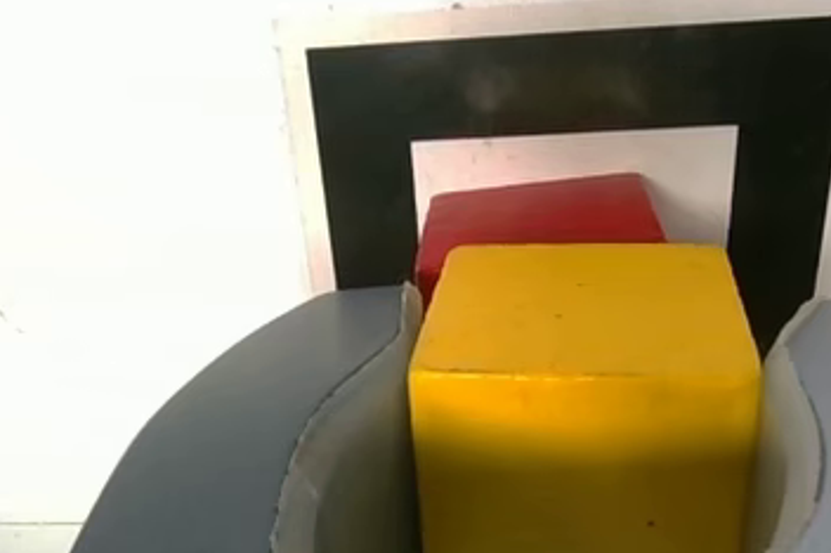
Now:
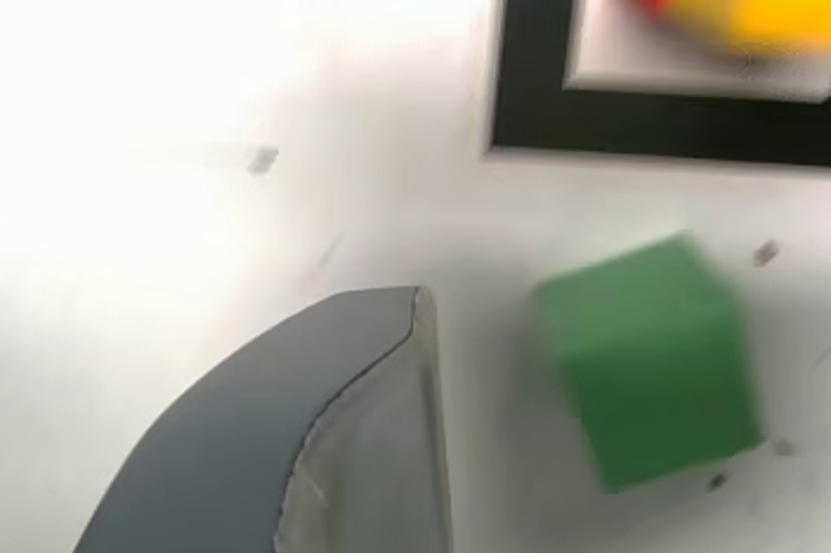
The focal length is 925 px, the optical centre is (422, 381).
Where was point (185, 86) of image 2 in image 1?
[77, 473]
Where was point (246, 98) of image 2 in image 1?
hidden
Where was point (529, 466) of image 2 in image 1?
out of view
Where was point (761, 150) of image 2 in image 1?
hidden
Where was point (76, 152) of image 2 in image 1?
out of view
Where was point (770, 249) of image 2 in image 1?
out of view
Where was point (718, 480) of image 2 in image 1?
out of view
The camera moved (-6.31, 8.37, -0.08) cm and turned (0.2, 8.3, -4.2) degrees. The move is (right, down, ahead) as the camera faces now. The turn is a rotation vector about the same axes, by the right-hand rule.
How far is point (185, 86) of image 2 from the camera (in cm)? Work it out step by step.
Match in image 1: (77, 473)
Lens distortion: small
With the camera's turn undone = (77, 473) rotated by (-0.2, -8.3, 4.2) degrees = (-92, 450)
Parallax in y = 450 - 86 = 364 px
Pixels from centre = 450 - 381 = 69 px
Depth = (focal length × move down - pixels from centre × move ahead) / parallax = (925 × 8.37 - 69 × (-0.08)) / 364 = (7742.25 - (-5.52)) / 364 = 7747.77 / 364 = 21.3 cm
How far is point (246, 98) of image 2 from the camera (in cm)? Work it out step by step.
Match in image 1: hidden, so can't triangulate
Depth ≈ 21.2 cm
